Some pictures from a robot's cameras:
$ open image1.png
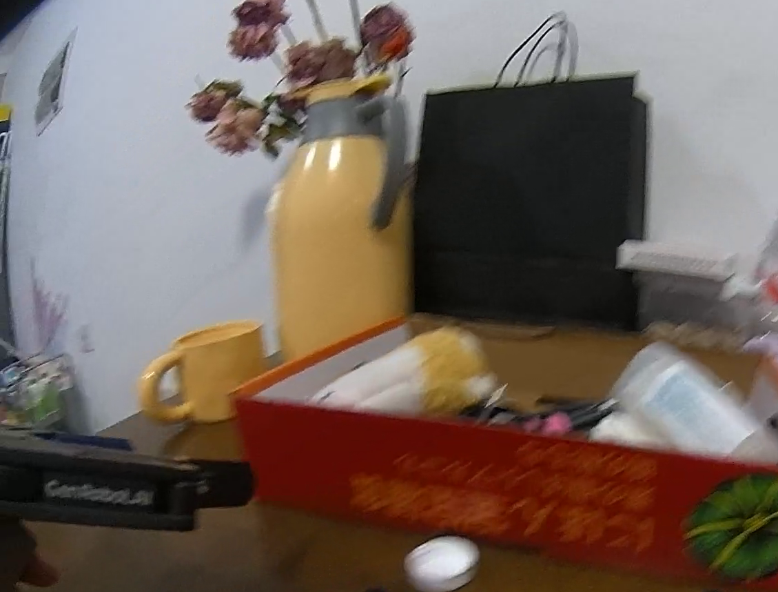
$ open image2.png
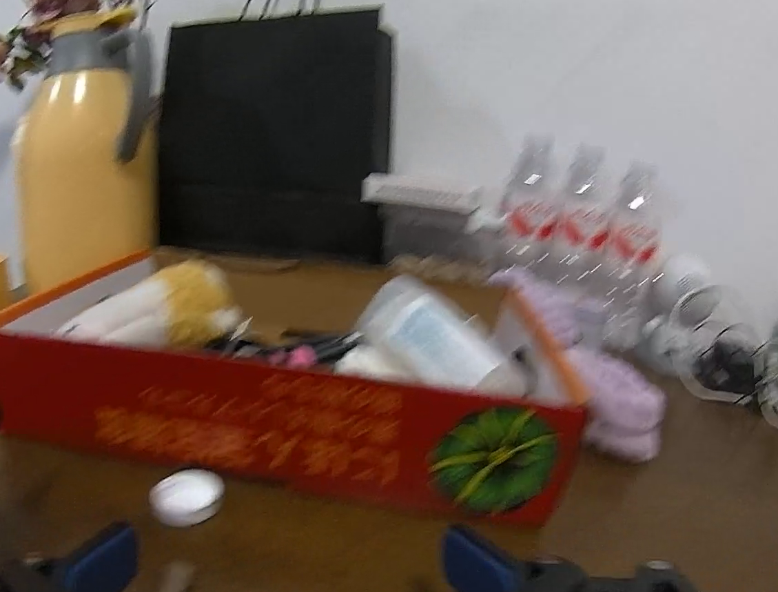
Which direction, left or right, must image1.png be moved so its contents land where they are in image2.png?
left
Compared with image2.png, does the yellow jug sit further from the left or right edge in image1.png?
left
